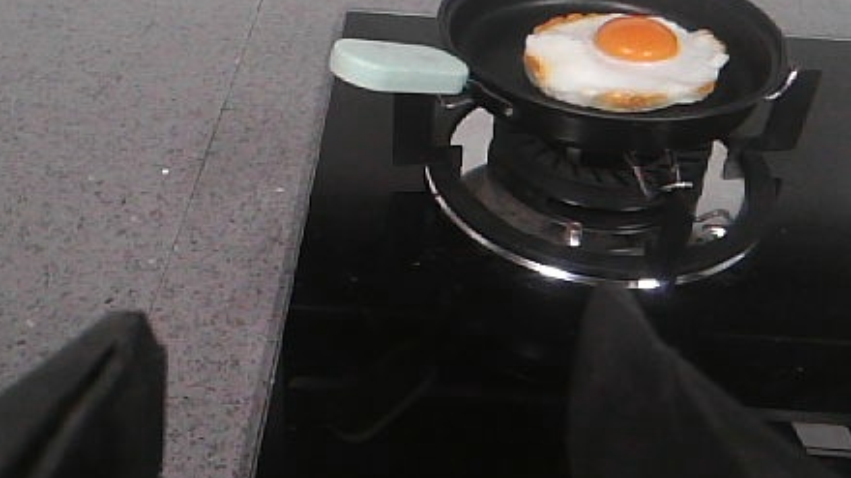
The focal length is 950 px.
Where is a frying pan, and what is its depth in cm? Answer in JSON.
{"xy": [490, 12], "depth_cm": 50.2}
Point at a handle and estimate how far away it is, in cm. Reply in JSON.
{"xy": [370, 64], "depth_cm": 36.3}
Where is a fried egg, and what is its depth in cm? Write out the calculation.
Pixel: (592, 60)
Edges: (525, 62), (724, 62)
Size in pixels = 724 - 525 = 199 px
True size ~ 9.7 cm
Distance = focal length * true size / size in pixels = 950 * 9.7 / 199 = 46.3 cm
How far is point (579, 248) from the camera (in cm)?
44.3
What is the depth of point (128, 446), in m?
0.102
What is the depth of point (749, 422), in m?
0.090
